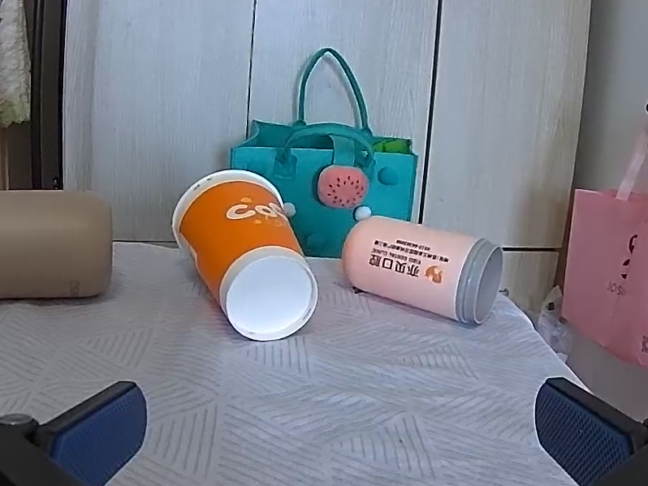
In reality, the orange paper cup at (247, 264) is 65 millimetres wide.
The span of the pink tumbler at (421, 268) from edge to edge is 57 millimetres.
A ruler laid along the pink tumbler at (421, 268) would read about 119 millimetres.
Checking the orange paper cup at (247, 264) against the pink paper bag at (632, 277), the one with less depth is the orange paper cup.
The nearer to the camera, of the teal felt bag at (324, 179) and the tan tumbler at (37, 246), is the tan tumbler.
